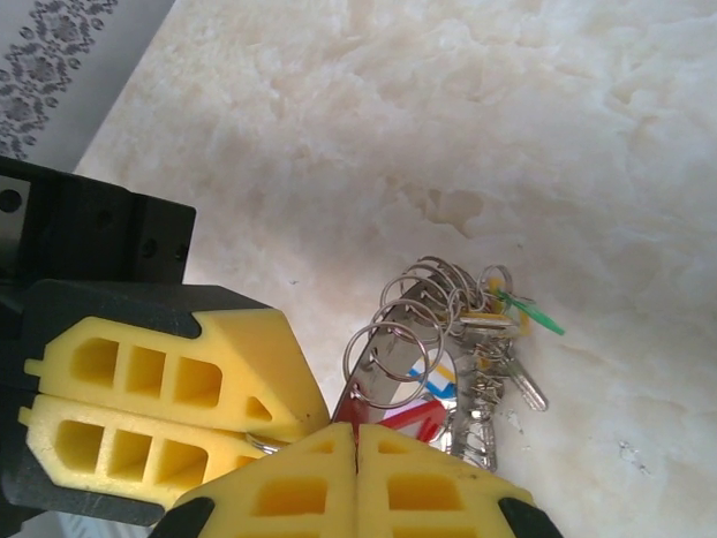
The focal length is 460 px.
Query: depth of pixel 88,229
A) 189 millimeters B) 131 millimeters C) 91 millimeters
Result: B
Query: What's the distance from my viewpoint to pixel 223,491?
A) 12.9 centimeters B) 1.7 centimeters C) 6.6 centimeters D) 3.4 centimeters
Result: C
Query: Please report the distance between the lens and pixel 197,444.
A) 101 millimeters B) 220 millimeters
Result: A
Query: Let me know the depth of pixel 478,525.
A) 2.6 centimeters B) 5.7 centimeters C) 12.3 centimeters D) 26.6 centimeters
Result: B
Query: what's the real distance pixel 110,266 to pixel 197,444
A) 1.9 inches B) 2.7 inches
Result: B
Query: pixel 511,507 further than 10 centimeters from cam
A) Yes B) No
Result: B
